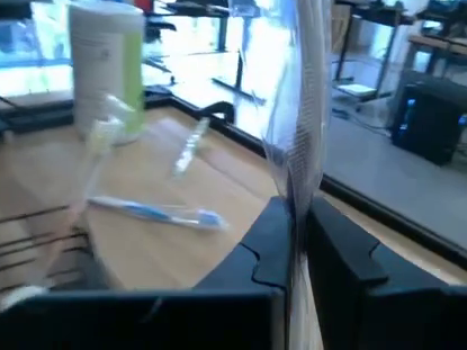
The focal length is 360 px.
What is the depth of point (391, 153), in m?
3.060
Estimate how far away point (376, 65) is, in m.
3.851
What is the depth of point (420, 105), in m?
3.042
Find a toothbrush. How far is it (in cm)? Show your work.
Pixel: (206, 220)
Endpoints: (90, 203), (226, 222)
Apparent size = sqrt((226 - 90)^2 + (222 - 203)^2) = 137 px
True size: about 17.5 cm
Depth = focal length * true size / apparent size = 360 * 17.5 / 137 = 46.0 cm
